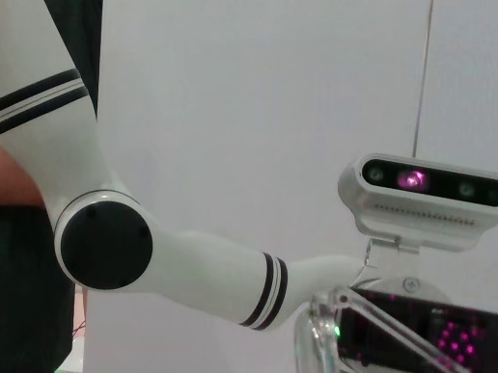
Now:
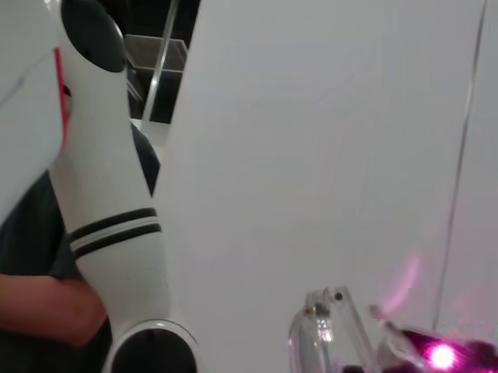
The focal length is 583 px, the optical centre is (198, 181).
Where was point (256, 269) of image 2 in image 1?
[220, 113]
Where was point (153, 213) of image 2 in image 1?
[75, 75]
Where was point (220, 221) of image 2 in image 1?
[176, 66]
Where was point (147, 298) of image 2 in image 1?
[83, 173]
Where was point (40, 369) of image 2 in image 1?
[16, 238]
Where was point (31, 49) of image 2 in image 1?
out of view
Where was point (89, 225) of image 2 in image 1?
[0, 99]
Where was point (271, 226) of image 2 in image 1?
[232, 65]
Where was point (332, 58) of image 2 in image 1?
out of view
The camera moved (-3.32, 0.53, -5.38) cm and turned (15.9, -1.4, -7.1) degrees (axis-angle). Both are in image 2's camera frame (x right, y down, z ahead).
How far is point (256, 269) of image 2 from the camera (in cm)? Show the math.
Match in image 1: (220, 113)
Lens distortion: small
Without the rotation = (220, 113) rotated by (-15.9, 1.4, 7.1) degrees = (233, 280)
Parallax in x = 233 − 256 = -23 px
Pixels from centre = 233 − 198 = 35 px
Depth = (focal length × move right − pixels from centre × move ahead) ÷ parallax = (583 × (-3.32) − 35 × (-5.38)) ÷ (-23) = (-1935.56 − (-188.3)) ÷ (-23) = -1747.26 ÷ (-23) = 76.0 cm
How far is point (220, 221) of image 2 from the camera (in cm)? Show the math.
Match in image 1: (176, 66)
Lens distortion: small
Without the rotation = (176, 66) rotated by (-15.9, 1.4, 7.1) degrees = (195, 228)
Parallax in x = 195 − 220 = -25 px
Pixels from centre = 195 − 198 = -3 px
Depth = (focal length × move right − pixels from centre × move ahead) ÷ parallax = (583 × (-3.32) − (-3) × (-5.38)) ÷ (-25) = (-1935.56 − 16.14) ÷ (-25) = -1951.7 ÷ (-25) = 78.1 cm
